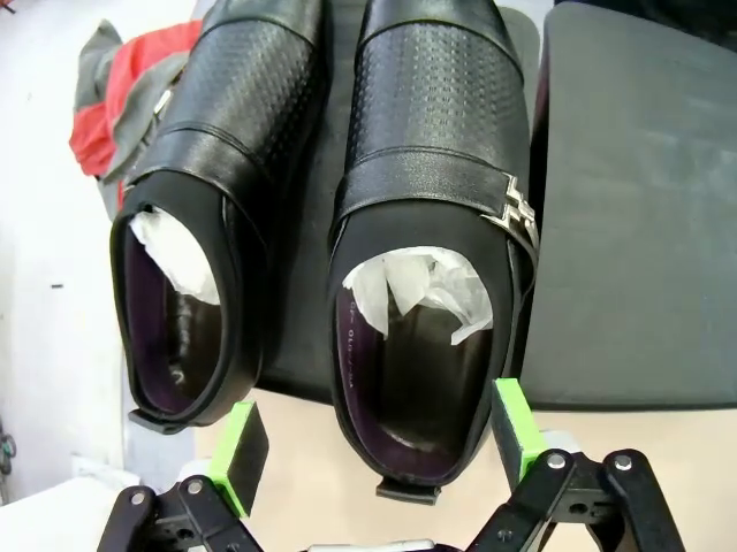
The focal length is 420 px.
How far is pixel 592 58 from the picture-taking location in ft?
0.63

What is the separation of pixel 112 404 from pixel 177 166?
1.59m

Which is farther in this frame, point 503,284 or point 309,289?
point 309,289

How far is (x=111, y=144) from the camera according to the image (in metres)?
0.58

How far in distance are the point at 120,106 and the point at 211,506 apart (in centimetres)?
60.1

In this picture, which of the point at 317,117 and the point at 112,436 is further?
the point at 112,436

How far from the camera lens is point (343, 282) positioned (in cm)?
14.8

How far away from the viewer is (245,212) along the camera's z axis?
0.545ft

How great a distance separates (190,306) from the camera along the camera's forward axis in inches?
8.62

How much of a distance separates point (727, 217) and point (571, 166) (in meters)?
0.12

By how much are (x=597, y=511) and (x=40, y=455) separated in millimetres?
2200

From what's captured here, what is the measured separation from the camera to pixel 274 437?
320 mm

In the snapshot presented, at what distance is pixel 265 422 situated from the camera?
0.32m

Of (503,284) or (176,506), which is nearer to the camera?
(176,506)

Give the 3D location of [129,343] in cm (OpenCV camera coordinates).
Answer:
(-12.1, 3.0, 18.4)

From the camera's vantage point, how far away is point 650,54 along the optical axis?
0.18 metres

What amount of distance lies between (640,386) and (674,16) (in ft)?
0.77

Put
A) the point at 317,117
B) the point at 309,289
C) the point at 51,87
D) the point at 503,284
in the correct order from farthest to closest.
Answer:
the point at 51,87 > the point at 309,289 > the point at 317,117 > the point at 503,284

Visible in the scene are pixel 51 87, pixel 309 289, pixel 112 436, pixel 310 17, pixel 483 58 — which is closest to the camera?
pixel 483 58

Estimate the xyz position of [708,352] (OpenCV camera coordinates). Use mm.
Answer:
(228, 47, 213)

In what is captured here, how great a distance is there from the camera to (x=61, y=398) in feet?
4.53

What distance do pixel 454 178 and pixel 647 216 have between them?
0.495 feet

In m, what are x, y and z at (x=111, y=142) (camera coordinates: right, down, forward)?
(-0.436, -0.236, 0.580)
